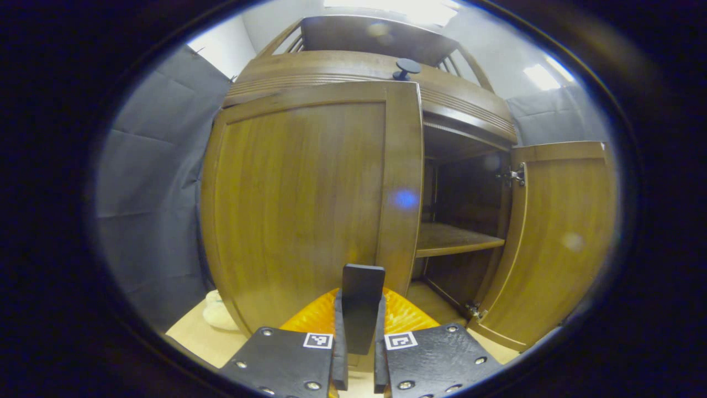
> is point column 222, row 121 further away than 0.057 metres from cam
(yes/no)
yes
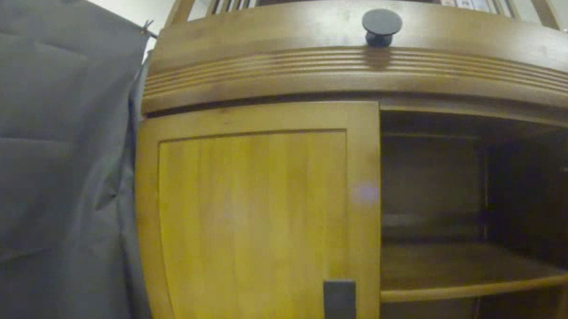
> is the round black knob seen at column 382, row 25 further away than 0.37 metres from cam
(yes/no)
no
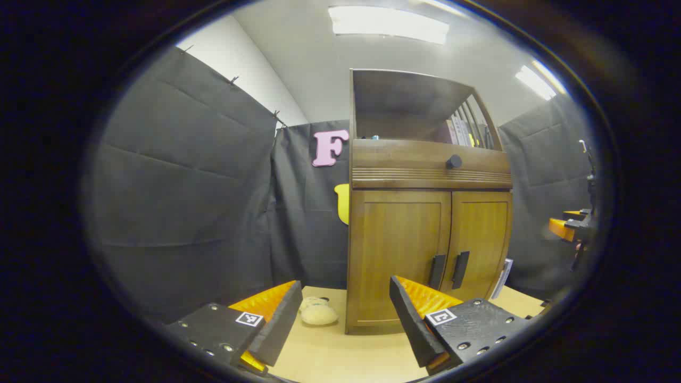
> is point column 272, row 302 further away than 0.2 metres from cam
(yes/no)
no
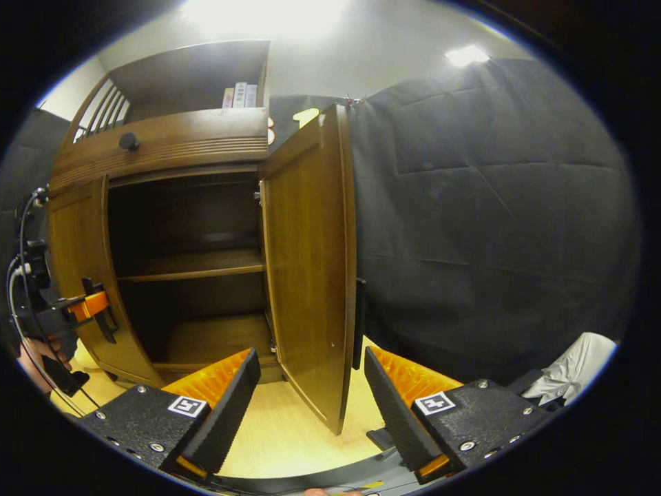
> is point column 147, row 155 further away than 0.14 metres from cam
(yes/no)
yes
